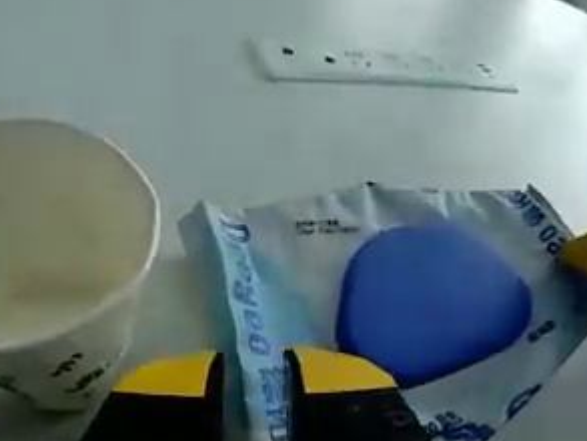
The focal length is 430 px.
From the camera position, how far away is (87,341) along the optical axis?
0.081m

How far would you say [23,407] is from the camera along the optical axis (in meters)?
0.119

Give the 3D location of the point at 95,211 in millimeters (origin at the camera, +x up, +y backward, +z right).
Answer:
(2, -106, -53)

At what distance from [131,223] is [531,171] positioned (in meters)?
0.310

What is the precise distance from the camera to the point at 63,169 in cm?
10.2

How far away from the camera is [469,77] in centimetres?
38.0

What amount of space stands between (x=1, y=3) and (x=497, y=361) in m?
0.454

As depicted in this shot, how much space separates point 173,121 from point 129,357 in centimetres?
14.0

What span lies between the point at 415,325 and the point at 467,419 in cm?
4.8

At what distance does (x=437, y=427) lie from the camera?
0.479 feet

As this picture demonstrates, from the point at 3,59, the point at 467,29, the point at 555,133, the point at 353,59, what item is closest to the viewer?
the point at 3,59

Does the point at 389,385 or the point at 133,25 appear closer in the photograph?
the point at 389,385

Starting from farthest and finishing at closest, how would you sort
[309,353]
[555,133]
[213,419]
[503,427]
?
1. [555,133]
2. [503,427]
3. [309,353]
4. [213,419]

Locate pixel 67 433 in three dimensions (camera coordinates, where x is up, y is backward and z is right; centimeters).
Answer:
(-7.8, -12.0, -7.5)

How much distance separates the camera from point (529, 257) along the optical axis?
0.715ft

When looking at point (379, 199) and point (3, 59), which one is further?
point (3, 59)

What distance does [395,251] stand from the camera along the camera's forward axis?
7.45 inches

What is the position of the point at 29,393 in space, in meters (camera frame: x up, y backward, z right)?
(-0.051, -0.095, -0.071)

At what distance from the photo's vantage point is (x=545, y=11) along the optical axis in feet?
2.654

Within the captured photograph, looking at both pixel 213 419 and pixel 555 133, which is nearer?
pixel 213 419

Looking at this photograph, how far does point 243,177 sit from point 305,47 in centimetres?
16.6

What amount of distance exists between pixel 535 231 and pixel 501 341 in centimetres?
8.2

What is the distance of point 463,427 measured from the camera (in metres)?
0.149
